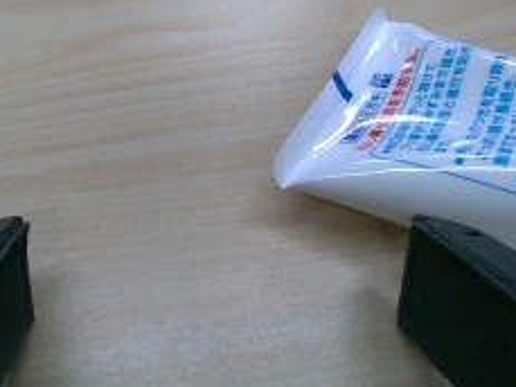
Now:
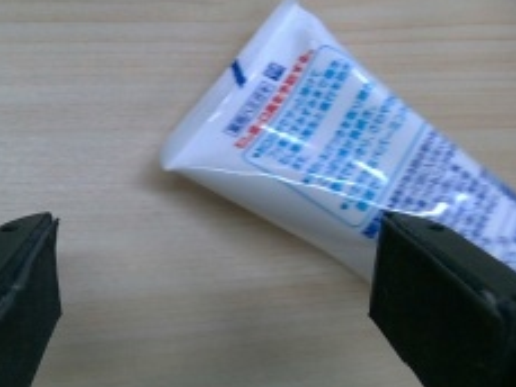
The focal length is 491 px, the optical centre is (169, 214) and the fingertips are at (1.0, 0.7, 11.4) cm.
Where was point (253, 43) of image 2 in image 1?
[349, 60]
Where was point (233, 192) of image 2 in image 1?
[366, 196]
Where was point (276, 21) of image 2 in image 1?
[367, 38]
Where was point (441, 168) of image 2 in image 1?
out of view
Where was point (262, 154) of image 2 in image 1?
[393, 149]
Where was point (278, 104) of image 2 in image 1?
[396, 106]
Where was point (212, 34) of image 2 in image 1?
[304, 73]
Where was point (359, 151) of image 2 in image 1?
out of view
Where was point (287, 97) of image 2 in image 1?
[404, 98]
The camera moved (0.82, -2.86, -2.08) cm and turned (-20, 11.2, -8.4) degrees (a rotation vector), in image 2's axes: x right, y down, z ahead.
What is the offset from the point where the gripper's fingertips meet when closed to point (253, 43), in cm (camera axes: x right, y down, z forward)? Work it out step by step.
Same point in image 1: (349, 60)
Lens distortion: small
Corrected for the turn = (349, 60) rotated by (20, -11.2, 8.4) degrees = (304, -116)
Shift in y = -116 - 43 = -159 px
Pixels from centre = -116 - 214 = -330 px
Depth = (focal length * move down - pixels from centre * move ahead) / shift = (491 * (-2.86) - (-330) * (-2.08)) / (-159) = (-1404.26 - 686.4) / (-159) = -2090.66 / (-159) = 13.1 cm
Right of the camera = (x - centre x) * depth / focal length = (253 - 169) * 13.1 / 491 = 2.2 cm
Down from the camera = (y - centre y) * depth / focal length = (43 - 214) * 13.1 / 491 = -4.6 cm
Offset = (right, down, depth) - fingertips = (2.2, -4.6, 13.1) - (1.0, 0.7, 11.4) = (1.2, -5.3, 1.7) cm
Is that point where the fingertips would close? no
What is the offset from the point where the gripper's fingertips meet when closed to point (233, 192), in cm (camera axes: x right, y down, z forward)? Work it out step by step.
Same point in image 1: (366, 196)
Lens distortion: small
Corrected for the turn = (366, 196) rotated by (20, -11.2, 8.4) degrees = (283, 45)
Shift in y = 45 - 192 = -147 px
Pixels from centre = 45 - 214 = -169 px
Depth = (focal length * move down - pixels from centre * move ahead) / shift = (491 * (-2.86) - (-169) * (-2.08)) / (-147) = (-1404.26 - 351.52) / (-147) = -1755.78 / (-147) = 11.9 cm
Right of the camera = (x - centre x) * depth / focal length = (233 - 169) * 11.9 / 491 = 1.6 cm
Down from the camera = (y - centre y) * depth / focal length = (192 - 214) * 11.9 / 491 = -0.5 cm
Offset = (right, down, depth) - fingertips = (1.6, -0.5, 11.9) - (1.0, 0.7, 11.4) = (0.6, -1.2, 0.5) cm
Is that point where the fingertips would close? maybe
